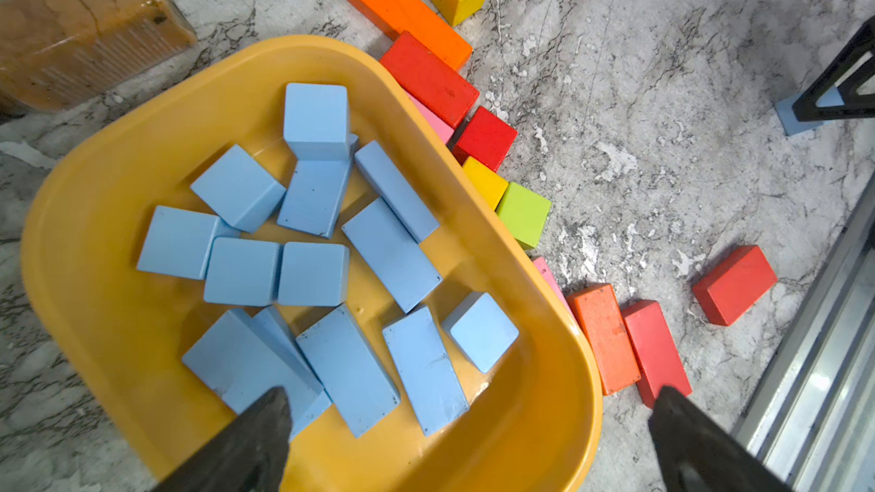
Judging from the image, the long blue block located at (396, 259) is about 58 millimetres long.
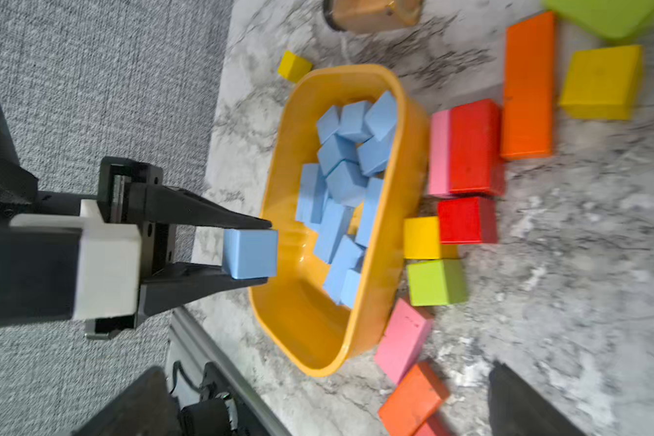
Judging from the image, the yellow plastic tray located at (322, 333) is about 248 millimetres long.
